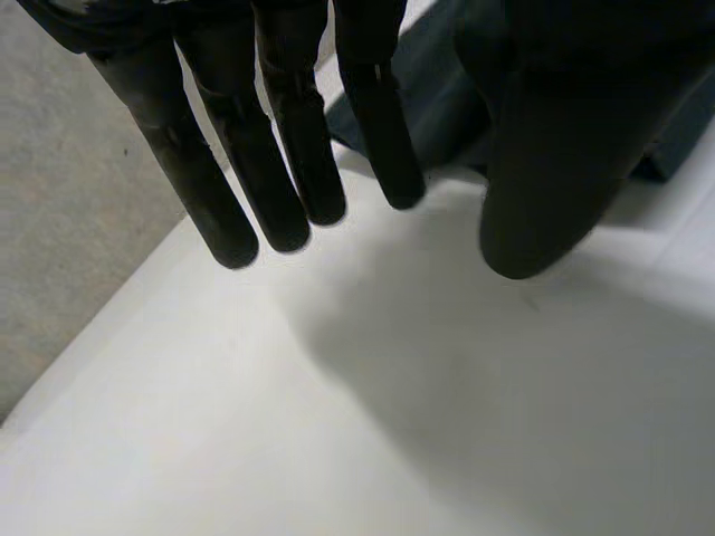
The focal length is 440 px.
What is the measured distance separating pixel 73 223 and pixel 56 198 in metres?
0.034

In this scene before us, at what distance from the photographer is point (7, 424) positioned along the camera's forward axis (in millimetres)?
521

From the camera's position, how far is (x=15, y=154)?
0.494 m

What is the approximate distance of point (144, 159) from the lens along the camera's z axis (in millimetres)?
553

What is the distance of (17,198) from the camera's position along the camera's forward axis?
0.505 meters

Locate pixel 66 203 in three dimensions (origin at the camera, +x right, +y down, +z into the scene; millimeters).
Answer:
(-354, -83, 527)

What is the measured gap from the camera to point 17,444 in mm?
471

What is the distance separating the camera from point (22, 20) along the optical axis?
1.519 ft

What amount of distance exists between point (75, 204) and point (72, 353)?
0.610 ft

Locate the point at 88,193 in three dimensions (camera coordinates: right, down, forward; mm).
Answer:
(-332, -96, 535)

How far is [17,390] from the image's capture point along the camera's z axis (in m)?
0.550

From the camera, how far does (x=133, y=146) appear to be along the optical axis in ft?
1.787

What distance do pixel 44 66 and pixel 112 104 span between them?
0.072 meters

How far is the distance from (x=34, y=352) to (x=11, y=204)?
0.186m

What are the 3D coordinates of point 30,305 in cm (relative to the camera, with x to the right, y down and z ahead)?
(-40.4, 4.2, 53.6)

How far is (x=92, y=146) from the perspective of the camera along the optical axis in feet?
1.723

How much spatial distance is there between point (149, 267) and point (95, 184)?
0.392 ft
